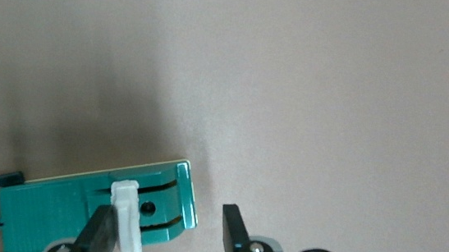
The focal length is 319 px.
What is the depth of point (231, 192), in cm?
23.5
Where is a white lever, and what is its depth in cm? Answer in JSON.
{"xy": [126, 229], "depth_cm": 15.0}
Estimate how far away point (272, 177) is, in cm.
23.9
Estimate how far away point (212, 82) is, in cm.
23.8
